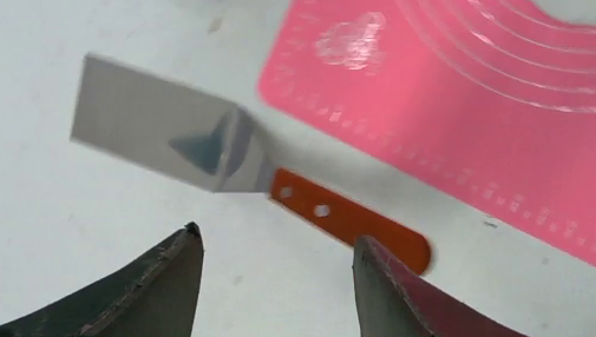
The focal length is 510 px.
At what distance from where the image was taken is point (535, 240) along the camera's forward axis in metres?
0.342

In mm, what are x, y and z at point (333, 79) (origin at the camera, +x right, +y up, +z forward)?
(25, 61, 357)

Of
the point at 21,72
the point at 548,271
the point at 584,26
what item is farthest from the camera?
the point at 21,72

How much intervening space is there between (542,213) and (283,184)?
17.3cm

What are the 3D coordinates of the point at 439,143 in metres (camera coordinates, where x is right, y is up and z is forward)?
(0.096, 0.017, 0.347)

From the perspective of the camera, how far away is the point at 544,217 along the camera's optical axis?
338mm

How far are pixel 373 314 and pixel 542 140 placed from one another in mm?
267

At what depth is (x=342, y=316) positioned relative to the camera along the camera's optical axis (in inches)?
15.18

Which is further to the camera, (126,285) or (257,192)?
(257,192)

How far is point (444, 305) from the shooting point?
0.091m

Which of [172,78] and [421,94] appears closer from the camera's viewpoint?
[421,94]

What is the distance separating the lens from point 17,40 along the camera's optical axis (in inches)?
16.31

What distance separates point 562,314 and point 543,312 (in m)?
0.012

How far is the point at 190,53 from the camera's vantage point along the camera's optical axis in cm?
38.0

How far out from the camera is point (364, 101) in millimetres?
355

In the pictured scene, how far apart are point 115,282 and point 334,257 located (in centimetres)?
28.8

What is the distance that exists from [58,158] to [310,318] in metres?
0.247

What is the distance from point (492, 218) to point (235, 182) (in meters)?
0.186

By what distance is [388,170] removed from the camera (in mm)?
358

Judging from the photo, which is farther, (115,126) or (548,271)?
(115,126)

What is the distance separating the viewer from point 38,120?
42.2 centimetres

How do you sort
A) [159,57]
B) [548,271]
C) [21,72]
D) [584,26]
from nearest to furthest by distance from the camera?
[584,26] → [548,271] → [159,57] → [21,72]

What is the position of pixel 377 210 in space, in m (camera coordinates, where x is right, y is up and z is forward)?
(0.056, -0.030, 0.365)
